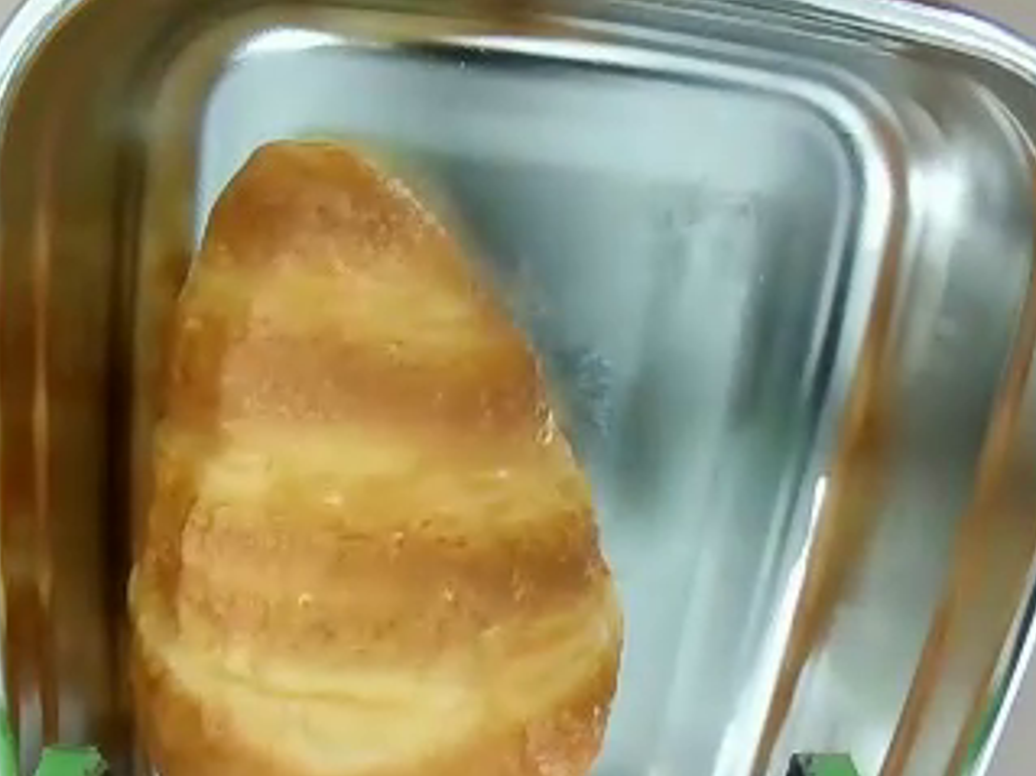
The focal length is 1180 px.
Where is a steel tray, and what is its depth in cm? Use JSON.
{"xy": [1014, 407], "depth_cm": 13.4}
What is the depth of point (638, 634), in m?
0.189
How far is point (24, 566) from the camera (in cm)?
13.6
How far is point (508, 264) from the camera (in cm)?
16.6
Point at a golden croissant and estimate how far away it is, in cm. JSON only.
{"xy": [368, 618], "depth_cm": 13.9}
